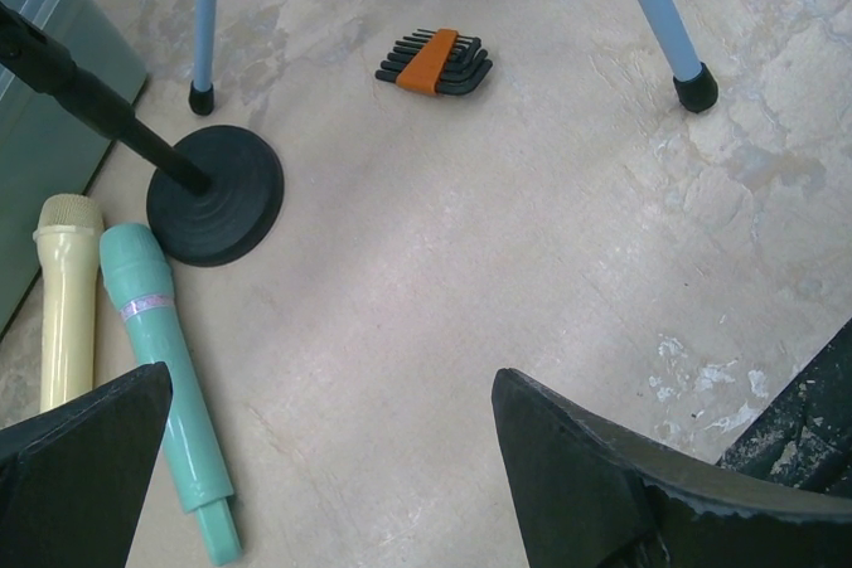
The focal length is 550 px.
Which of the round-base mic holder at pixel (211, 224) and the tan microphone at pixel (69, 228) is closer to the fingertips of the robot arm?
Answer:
The round-base mic holder
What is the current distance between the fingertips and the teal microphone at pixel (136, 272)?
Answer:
Approx. 26.6 centimetres
